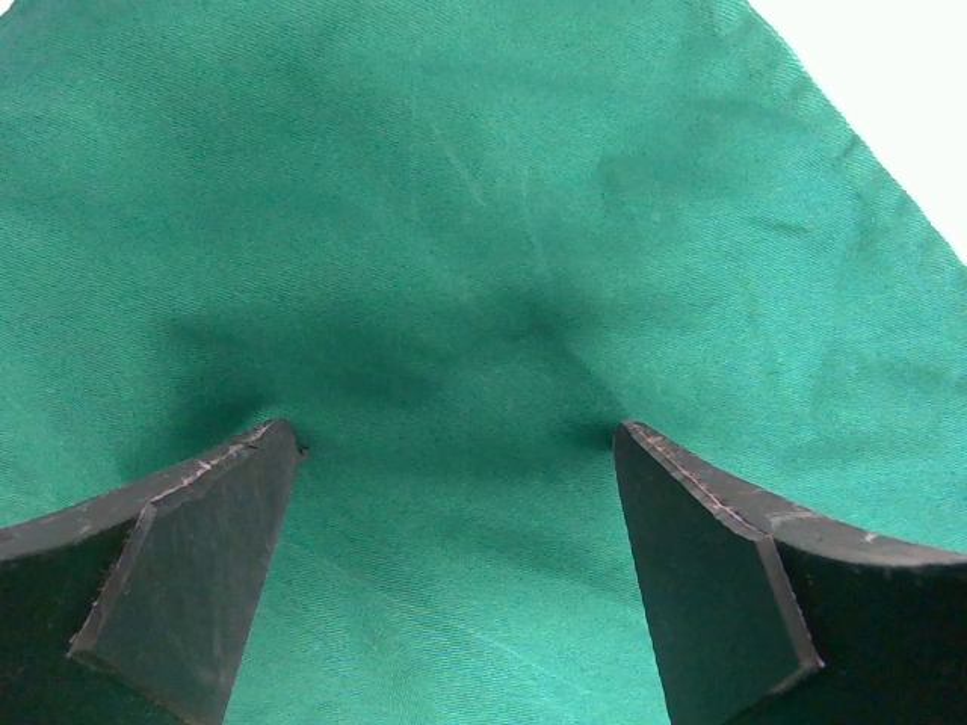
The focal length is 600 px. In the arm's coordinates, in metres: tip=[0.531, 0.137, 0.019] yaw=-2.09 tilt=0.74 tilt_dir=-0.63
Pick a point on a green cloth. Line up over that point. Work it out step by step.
Green cloth: at (454, 272)
Spot straight below the gripper: (449, 428)
Offset right in the image ≈ 0.001 m
Offset up in the image ≈ 0.041 m
Image right, in the arm's axes = (cos(yaw), sin(yaw)) = (cos(-2.09), sin(-2.09)) = (-0.496, -0.868)
Image up, in the arm's axes = (-sin(yaw), cos(yaw)) = (0.868, -0.496)
Move = offset right · image right + offset up · image up = 0.001 · (-0.496, -0.868) + 0.041 · (0.868, -0.496) = (0.035, -0.021) m
Target = tip + move = (0.531, 0.137) + (0.035, -0.021) = (0.566, 0.116) m
Distance to move = √(0.035² + (-0.021)²) = 0.041 m
Lined up before moving (within 0.02 m)? 0.041 ≥ 0.02, so no
